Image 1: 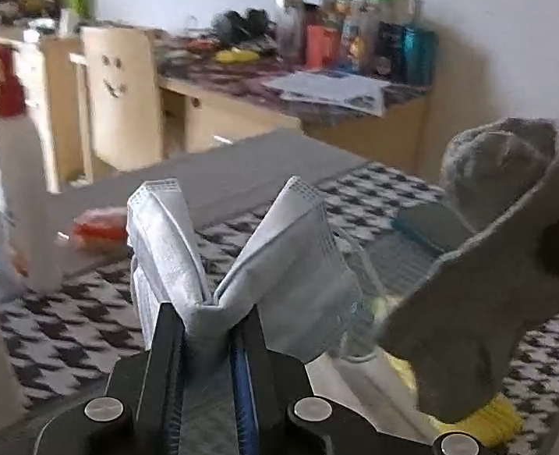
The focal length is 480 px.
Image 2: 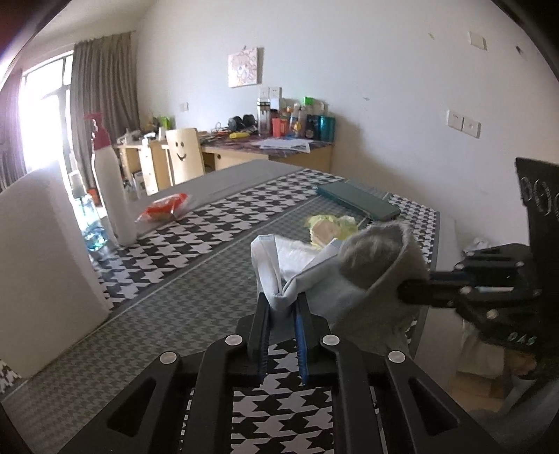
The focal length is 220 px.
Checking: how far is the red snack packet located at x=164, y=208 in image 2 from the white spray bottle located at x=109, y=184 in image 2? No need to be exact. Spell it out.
Four inches.

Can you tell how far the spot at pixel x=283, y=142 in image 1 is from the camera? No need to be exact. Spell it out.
Twenty-eight inches.

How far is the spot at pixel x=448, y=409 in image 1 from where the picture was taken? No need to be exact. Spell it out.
Seven inches.

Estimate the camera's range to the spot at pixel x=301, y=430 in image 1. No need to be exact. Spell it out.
Three inches.

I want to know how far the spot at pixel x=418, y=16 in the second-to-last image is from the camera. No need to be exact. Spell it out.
Forty-six inches.

